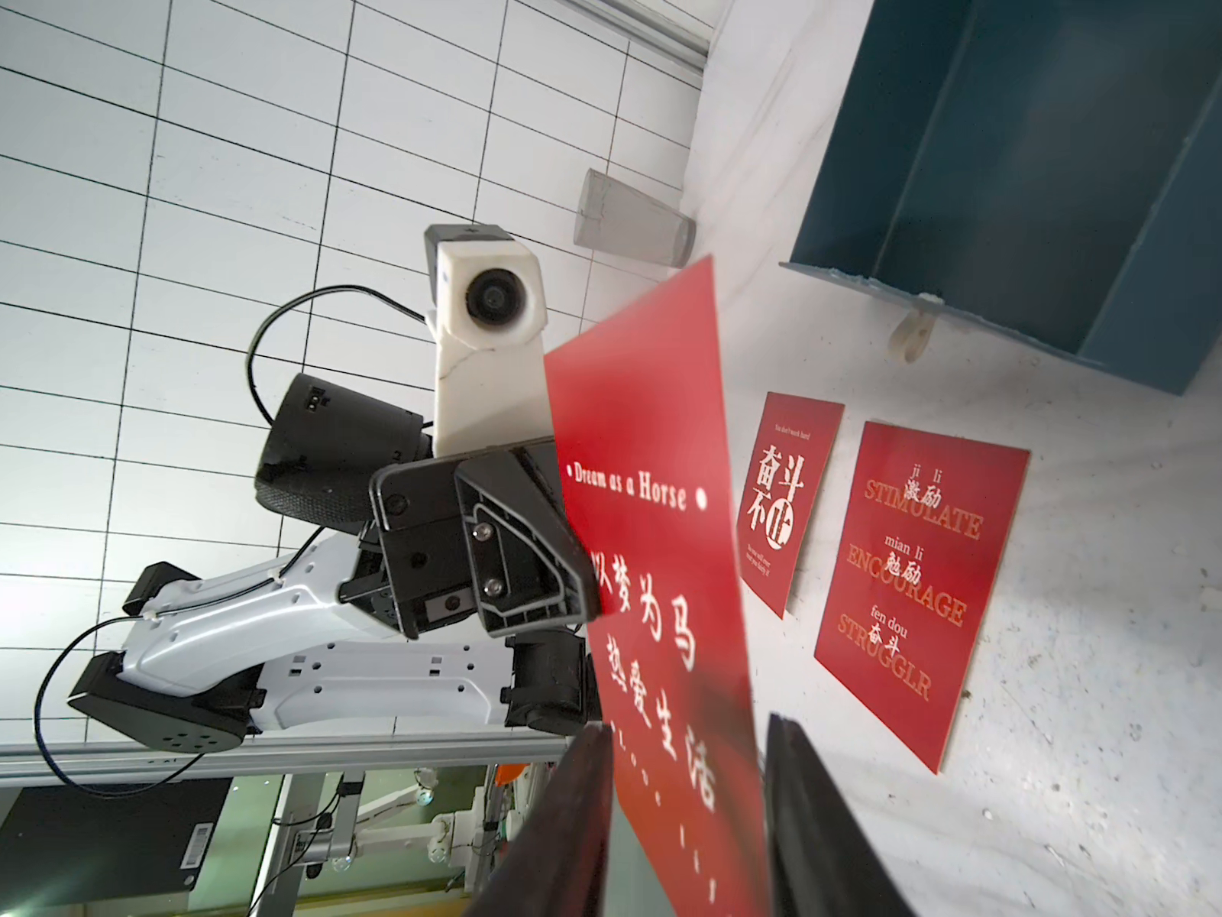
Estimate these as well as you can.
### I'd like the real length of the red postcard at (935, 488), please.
14.0 cm

